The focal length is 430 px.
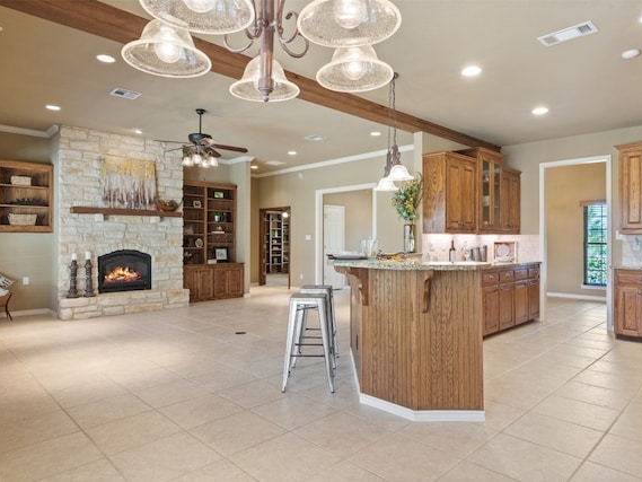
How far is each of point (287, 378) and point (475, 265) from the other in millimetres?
1746

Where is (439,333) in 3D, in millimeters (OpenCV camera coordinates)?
(811, 633, 2946)

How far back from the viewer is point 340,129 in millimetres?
6608

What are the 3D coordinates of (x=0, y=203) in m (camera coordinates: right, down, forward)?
(-4.87, -0.57, 6.57)

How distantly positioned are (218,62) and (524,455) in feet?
12.0

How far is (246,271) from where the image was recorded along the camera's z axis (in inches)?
359

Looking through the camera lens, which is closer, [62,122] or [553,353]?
[553,353]

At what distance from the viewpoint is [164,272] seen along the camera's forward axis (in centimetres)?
772

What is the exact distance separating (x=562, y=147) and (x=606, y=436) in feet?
16.9

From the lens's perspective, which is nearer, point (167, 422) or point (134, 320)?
point (167, 422)

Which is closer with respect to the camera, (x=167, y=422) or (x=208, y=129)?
(x=167, y=422)

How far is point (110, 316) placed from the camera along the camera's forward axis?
6.79 meters

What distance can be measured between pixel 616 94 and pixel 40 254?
8.24 meters

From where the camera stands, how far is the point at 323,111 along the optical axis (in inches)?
223

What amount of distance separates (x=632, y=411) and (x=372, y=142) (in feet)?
18.2

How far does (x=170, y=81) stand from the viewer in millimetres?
4577

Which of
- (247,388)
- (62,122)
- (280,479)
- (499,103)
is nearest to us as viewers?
(280,479)

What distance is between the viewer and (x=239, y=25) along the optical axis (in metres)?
1.95

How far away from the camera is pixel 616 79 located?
4316 mm

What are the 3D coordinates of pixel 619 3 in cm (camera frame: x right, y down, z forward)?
(206, -163, 296)

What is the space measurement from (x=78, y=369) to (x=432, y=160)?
186 inches

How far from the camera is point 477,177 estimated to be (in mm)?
6124

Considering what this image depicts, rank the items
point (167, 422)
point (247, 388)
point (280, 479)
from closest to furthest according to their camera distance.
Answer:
point (280, 479), point (167, 422), point (247, 388)
